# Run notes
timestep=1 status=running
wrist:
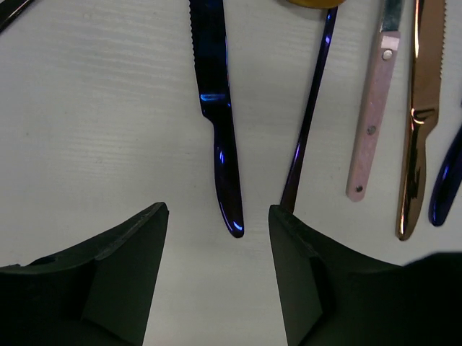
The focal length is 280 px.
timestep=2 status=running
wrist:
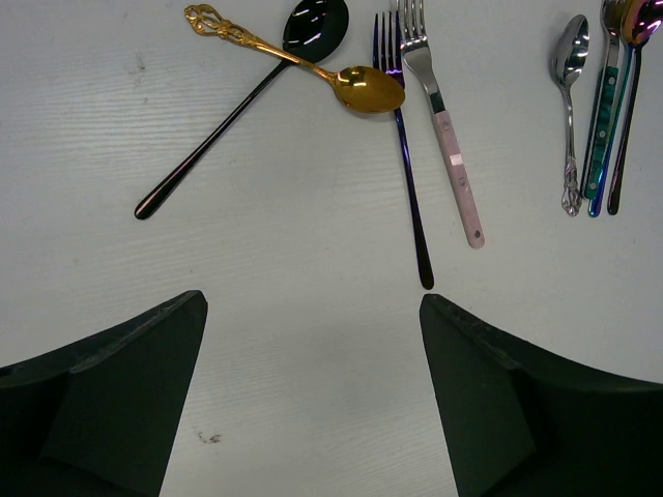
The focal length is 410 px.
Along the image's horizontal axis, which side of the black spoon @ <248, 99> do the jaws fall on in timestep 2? Right.
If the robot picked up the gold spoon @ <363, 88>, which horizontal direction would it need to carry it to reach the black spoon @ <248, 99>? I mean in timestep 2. Left.
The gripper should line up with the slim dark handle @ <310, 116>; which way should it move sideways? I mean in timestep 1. Right.
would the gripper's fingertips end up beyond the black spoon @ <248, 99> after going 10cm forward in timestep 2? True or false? False.
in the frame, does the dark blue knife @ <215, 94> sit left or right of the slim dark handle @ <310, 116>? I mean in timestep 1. Left.
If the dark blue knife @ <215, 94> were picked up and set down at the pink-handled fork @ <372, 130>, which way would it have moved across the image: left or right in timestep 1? Right.
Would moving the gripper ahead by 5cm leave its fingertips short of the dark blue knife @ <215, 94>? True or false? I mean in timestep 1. True.
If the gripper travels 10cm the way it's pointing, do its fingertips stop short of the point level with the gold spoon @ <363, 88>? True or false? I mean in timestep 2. True.
